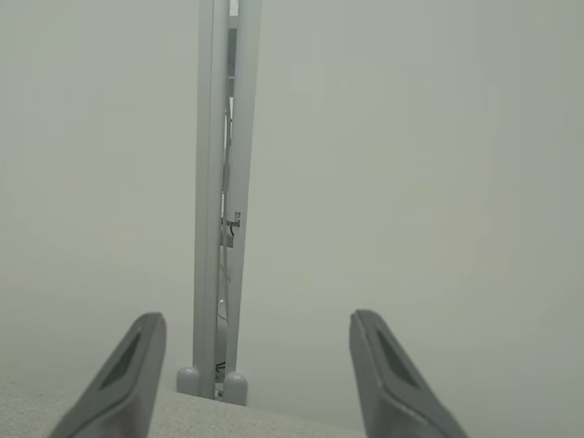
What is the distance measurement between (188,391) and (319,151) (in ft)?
1.394

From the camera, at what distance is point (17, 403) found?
14.54 inches

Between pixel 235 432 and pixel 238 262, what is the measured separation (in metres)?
0.325

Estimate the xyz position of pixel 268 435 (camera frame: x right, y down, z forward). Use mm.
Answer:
(-20, 189, 378)

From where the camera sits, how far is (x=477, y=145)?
0.589 metres

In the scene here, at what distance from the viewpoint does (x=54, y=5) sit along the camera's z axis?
0.649 meters

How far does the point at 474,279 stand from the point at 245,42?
1.404ft

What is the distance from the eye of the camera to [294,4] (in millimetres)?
606

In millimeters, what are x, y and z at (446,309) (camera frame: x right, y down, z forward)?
(206, 122, 625)

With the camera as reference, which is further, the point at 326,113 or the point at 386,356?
the point at 326,113

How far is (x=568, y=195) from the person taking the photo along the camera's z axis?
577 millimetres

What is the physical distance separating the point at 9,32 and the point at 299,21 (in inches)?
16.52

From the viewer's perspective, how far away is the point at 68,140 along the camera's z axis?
0.677 m

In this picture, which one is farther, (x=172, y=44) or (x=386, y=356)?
(x=172, y=44)

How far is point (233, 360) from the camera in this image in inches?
27.76

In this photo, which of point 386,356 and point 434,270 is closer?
point 386,356

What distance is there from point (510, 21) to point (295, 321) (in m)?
0.452

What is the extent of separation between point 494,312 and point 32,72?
0.729 metres

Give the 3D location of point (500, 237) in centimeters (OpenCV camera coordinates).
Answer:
(26.0, 2.4, 59.8)

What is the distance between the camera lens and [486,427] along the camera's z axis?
638 millimetres

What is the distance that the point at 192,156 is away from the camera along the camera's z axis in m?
0.652
